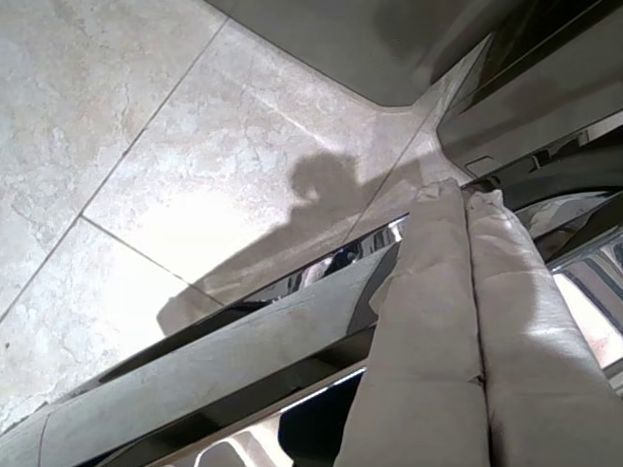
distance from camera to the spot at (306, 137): 0.994 m
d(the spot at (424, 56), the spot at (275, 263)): 0.401 m
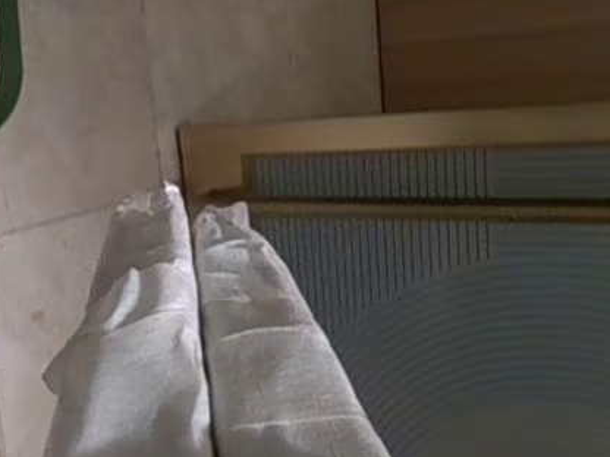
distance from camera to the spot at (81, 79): 1.261 m
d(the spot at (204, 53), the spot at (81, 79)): 0.277 m
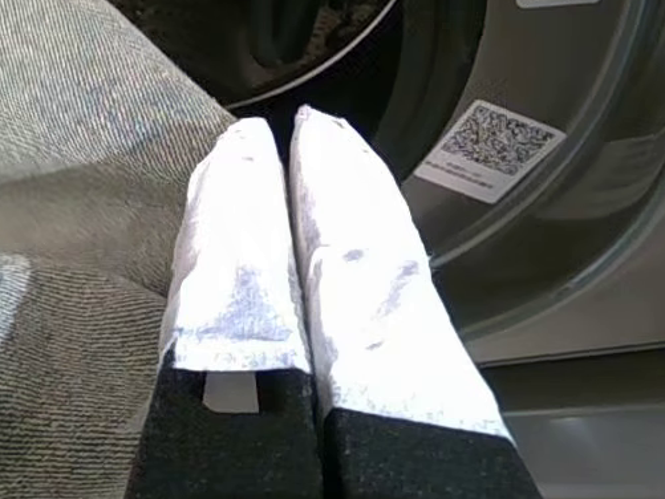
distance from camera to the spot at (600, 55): 0.326 m
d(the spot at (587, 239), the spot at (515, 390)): 0.182 m
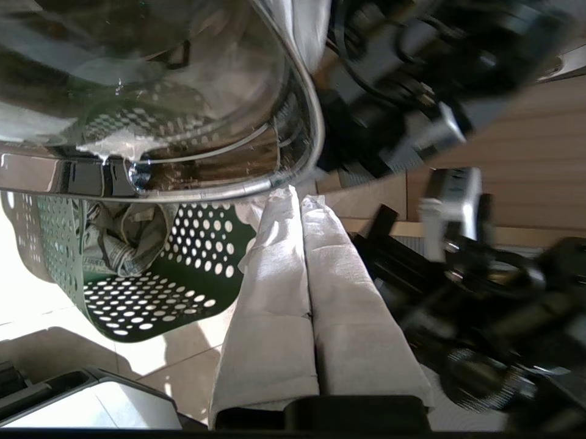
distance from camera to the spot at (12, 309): 0.692 m
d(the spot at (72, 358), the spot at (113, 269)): 0.226 m
